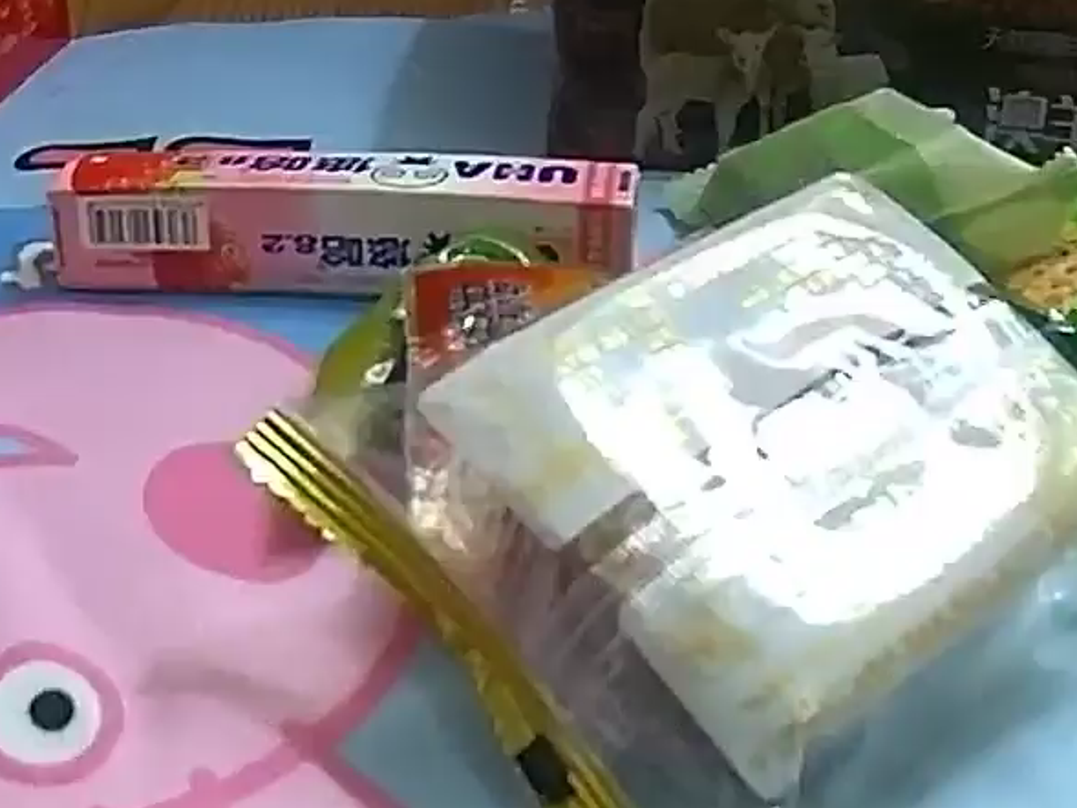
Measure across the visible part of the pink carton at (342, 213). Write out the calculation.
True span ≈ 2.7 cm
Endpoints: (341, 293), (344, 154)
Apparent span = √((344 - 341)² + (293 - 154)²) = 139 px
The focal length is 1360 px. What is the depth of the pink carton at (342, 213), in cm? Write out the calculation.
Depth = focal length × true span / apparent span = 1360 × 2.7 / 139 = 26.4 cm
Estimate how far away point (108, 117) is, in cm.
33.3
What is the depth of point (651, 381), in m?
0.162
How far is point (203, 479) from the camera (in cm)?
21.3
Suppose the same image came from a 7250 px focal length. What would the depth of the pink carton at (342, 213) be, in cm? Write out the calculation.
Depth = focal length × true span / apparent span = 7250 × 2.7 / 139 = 140.8 cm
